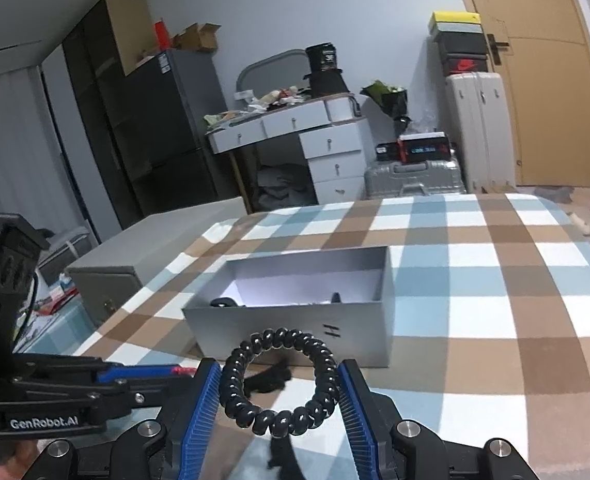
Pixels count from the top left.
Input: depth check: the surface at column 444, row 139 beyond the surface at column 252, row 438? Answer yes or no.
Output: yes
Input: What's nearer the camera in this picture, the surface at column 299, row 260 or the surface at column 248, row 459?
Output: surface at column 248, row 459
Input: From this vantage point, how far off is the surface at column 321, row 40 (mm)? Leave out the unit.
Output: 1854
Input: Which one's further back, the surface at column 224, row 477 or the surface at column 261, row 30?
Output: surface at column 261, row 30
